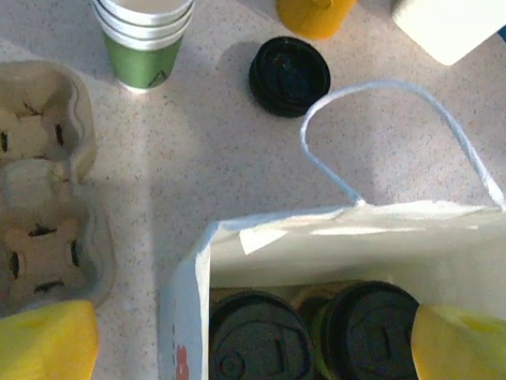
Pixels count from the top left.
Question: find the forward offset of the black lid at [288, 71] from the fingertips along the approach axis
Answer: 413 mm

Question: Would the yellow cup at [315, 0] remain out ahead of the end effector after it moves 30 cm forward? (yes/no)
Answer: yes

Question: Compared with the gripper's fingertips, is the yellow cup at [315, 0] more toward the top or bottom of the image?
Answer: top

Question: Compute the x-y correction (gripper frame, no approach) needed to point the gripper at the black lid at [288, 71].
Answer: 38 mm right / 42 mm down

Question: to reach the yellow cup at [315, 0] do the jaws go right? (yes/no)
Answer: yes

